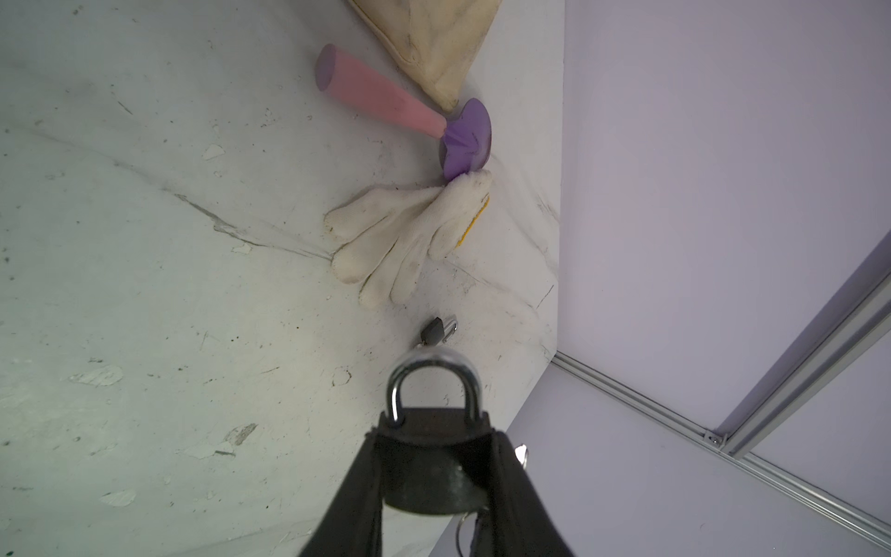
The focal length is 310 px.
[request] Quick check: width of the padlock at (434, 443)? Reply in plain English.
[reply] The real-world width of the padlock at (434, 443) is close to 3.1 centimeters.
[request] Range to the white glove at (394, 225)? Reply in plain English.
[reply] From the lens, the white glove at (394, 225) is about 27.4 centimeters away.
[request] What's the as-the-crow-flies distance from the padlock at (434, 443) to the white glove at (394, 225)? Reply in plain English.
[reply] Between the padlock at (434, 443) and the white glove at (394, 225), the distance is 21.3 centimeters.
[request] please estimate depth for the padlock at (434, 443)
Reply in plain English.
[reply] The distance from the camera to the padlock at (434, 443) is 8.1 centimeters.
